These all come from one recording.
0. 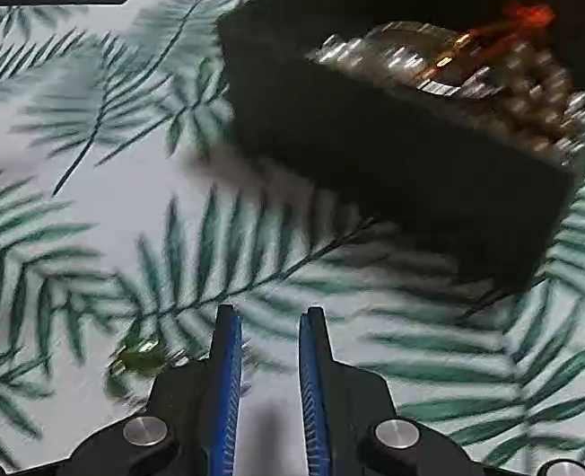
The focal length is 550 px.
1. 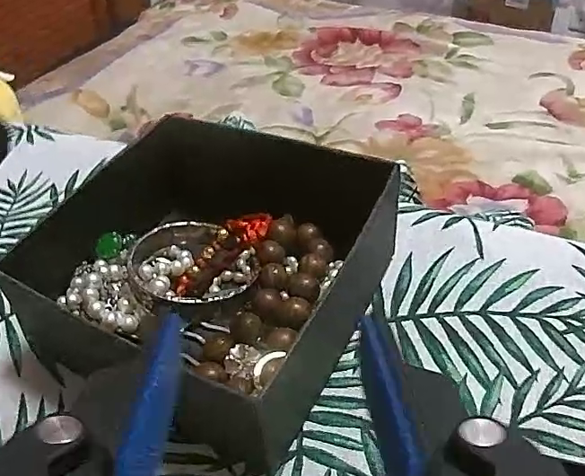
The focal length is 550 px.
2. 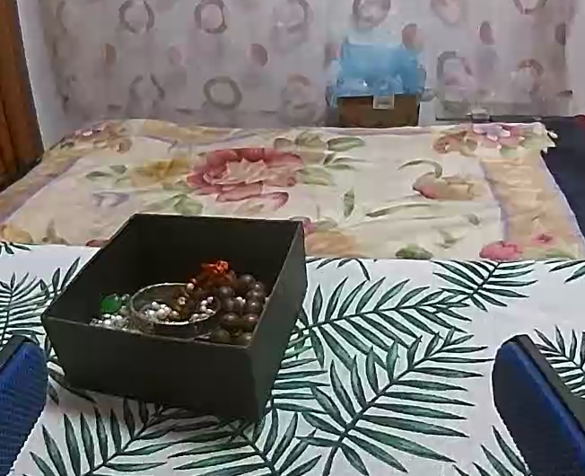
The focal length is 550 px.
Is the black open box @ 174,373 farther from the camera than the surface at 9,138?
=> no
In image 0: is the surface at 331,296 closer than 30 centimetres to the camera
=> yes
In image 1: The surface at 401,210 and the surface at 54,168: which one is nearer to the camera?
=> the surface at 401,210
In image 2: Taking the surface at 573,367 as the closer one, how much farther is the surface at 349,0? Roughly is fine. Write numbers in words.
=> one hundred seventy centimetres
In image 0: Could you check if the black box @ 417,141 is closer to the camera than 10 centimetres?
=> no
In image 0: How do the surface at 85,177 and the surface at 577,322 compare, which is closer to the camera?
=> the surface at 577,322
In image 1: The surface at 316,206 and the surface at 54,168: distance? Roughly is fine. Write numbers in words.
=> twenty centimetres
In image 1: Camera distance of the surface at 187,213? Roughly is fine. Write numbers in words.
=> thirty centimetres
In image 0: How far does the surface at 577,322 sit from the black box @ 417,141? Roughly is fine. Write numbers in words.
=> eight centimetres
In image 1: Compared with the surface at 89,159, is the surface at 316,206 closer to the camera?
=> yes
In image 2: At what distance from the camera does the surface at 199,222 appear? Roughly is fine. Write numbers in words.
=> thirty-eight centimetres
